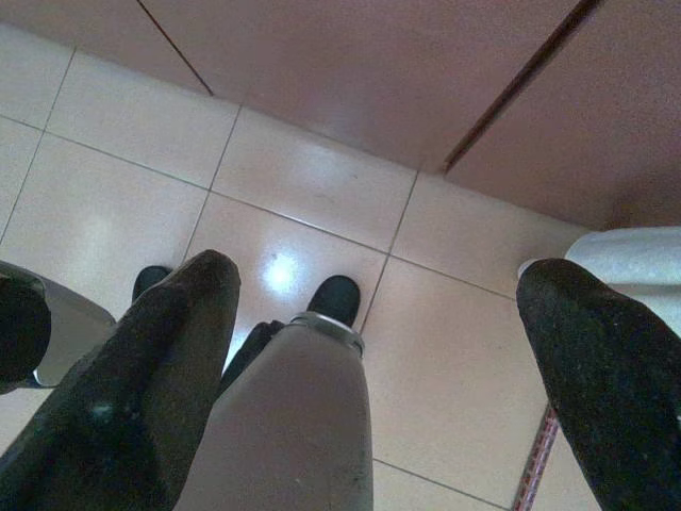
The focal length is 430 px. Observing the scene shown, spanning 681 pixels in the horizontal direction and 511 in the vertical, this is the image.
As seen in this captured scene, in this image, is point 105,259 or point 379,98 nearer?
point 379,98

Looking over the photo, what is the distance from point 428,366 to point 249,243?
330 millimetres

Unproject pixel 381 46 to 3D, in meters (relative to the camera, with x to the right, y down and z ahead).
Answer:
(0.033, -0.162, 0.344)

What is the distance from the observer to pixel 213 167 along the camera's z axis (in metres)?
0.662

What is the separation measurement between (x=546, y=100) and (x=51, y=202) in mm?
707

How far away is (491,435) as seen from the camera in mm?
633

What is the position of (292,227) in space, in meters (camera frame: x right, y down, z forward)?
(-0.074, -0.033, 0.659)

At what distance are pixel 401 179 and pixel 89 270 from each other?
0.505 m

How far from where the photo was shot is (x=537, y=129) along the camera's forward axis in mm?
377

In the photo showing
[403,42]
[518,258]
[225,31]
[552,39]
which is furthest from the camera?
[518,258]

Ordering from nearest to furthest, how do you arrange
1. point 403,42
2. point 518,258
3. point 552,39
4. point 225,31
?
point 552,39 < point 403,42 < point 225,31 < point 518,258

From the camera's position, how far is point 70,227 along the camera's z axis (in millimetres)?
673

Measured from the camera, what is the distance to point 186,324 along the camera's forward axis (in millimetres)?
70

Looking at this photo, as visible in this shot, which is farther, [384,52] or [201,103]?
[201,103]

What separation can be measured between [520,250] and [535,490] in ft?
1.154

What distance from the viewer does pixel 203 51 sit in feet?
1.574

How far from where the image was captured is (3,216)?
26.70 inches

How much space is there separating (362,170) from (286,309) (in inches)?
9.47

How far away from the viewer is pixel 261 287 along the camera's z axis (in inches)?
25.95

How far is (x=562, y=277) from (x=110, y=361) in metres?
0.082

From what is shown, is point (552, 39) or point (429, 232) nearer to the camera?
point (552, 39)

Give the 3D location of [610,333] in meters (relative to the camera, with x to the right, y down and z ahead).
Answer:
(0.043, 0.013, 0.067)

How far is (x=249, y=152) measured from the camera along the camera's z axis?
26.11 inches
